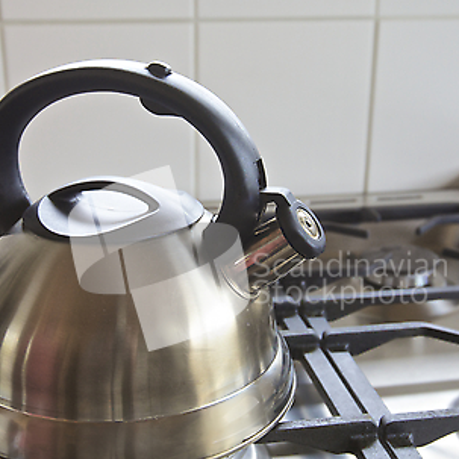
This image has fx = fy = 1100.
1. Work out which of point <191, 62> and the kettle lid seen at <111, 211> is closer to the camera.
the kettle lid seen at <111, 211>
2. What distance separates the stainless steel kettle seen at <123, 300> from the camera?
60.8 centimetres
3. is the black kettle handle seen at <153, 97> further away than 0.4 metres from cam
yes
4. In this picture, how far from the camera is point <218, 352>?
61.8 centimetres
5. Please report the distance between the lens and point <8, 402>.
61.6 centimetres
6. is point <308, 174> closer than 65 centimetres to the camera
no
